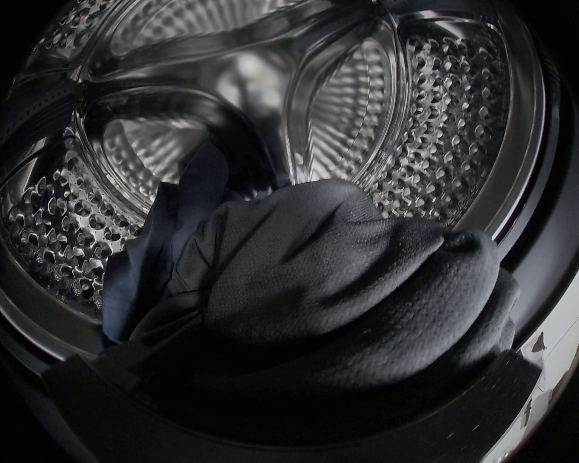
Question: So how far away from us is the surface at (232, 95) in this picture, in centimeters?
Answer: 12.4 centimeters

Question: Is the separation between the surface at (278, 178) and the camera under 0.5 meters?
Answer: Yep

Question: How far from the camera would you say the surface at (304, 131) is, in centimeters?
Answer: 18.0 centimeters

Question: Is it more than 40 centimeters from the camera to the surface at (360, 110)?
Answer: Nope

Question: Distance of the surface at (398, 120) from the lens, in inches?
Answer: 8.4 inches

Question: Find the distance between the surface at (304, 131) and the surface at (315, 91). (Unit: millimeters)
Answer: 53 millimeters

